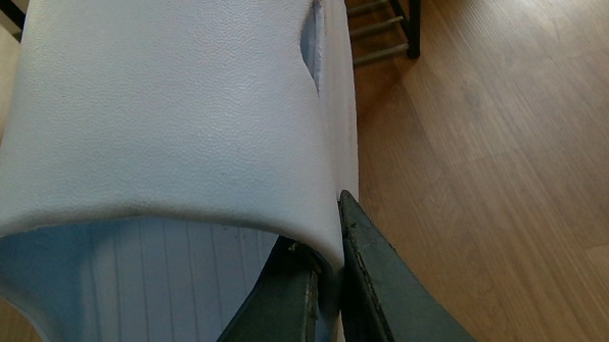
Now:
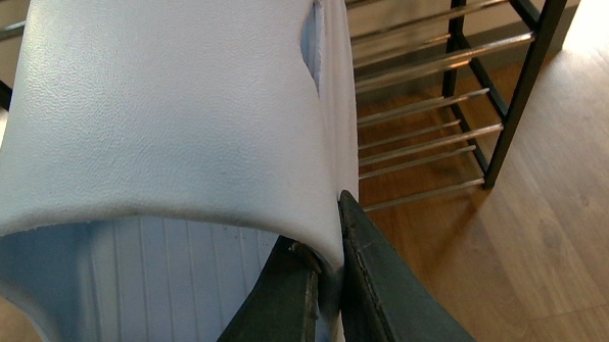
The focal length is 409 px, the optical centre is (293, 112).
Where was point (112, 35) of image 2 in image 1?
moved
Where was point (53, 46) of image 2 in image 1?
moved
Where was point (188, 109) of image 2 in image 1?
moved
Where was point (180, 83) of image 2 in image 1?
moved
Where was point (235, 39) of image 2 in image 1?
moved
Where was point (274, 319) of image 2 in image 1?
on the gripper
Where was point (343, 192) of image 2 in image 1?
on the gripper
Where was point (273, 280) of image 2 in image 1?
on the gripper
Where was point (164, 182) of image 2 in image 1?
moved
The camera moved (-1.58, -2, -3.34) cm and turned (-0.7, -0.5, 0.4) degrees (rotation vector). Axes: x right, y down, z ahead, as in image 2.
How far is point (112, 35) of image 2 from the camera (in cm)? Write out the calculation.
Same point in image 1: it moved, so can't triangulate
Estimated depth ≈ 8.5 cm
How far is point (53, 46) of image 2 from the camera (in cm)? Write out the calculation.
Same point in image 1: it moved, so can't triangulate
Estimated depth ≈ 8.8 cm
